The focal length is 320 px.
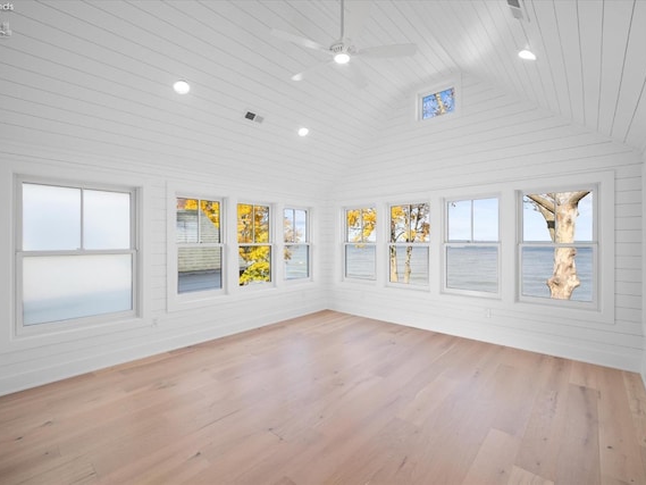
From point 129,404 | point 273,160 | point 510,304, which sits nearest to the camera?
point 129,404

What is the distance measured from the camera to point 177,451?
2.15 metres

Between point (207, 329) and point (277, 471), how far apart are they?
290cm

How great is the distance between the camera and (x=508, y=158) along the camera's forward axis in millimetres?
4095

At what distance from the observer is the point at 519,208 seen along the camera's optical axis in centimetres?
409

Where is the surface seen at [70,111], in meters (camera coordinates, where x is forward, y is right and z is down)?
(3.00, -2.29, -1.19)

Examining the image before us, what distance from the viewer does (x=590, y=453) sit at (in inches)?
80.4

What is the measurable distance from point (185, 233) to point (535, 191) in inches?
180

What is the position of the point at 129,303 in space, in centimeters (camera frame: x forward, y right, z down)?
(394, -232, 74)

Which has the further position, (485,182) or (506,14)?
(485,182)

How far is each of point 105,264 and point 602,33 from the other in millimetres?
4743

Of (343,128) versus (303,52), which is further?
(343,128)

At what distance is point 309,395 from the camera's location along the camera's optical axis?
2.87 metres

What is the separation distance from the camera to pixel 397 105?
16.4 ft

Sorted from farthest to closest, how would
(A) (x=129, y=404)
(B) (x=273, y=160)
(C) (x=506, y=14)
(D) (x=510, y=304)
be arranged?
(B) (x=273, y=160), (D) (x=510, y=304), (A) (x=129, y=404), (C) (x=506, y=14)

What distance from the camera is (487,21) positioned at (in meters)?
2.63

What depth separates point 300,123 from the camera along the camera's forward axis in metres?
4.34

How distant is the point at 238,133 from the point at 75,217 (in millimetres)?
2025

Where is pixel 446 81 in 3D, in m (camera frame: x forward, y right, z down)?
(4.53, 1.77, -2.30)

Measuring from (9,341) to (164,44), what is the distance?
9.89 feet

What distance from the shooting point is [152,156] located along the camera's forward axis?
3.81 meters

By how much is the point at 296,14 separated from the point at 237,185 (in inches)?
96.4

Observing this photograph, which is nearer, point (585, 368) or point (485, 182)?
point (585, 368)
